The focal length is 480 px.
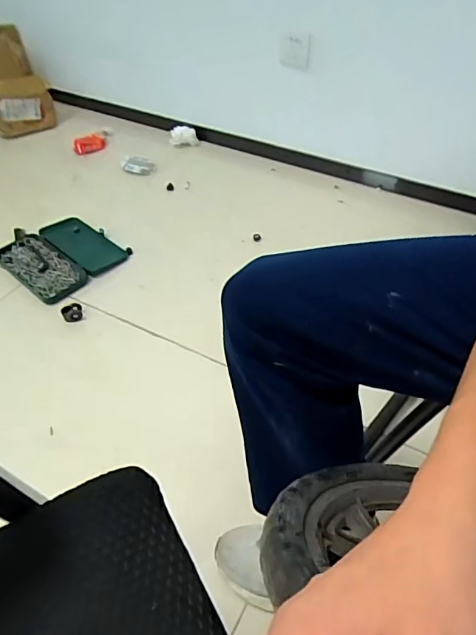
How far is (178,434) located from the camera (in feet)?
3.023

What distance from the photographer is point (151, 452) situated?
2.968 ft

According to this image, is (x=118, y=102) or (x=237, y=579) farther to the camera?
(x=118, y=102)

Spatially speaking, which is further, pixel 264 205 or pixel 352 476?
pixel 264 205

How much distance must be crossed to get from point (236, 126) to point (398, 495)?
4.312 feet

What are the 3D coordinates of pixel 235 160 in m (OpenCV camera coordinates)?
(-0.008, -0.494, 1.509)

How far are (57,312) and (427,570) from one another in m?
0.983

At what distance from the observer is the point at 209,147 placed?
4.974ft

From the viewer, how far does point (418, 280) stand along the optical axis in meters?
0.432

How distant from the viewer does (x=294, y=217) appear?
1467mm

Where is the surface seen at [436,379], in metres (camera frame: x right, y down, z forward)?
(0.179, 0.056, 0.432)

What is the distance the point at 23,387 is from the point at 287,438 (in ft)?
1.991

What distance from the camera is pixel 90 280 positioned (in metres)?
1.135

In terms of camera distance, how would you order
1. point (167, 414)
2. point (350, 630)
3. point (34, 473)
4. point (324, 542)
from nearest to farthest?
1. point (350, 630)
2. point (324, 542)
3. point (34, 473)
4. point (167, 414)

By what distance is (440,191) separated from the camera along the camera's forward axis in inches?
51.18

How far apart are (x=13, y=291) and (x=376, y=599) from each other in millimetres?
1085

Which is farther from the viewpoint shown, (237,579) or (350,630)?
(237,579)

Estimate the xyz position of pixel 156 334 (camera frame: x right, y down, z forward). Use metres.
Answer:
(-0.178, 0.036, 1.046)

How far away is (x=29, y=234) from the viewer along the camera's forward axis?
120.0cm

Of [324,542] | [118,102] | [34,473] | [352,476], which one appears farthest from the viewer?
[118,102]

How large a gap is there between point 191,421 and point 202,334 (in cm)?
19.3

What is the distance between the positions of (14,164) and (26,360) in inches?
29.27

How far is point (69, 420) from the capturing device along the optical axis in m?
0.908
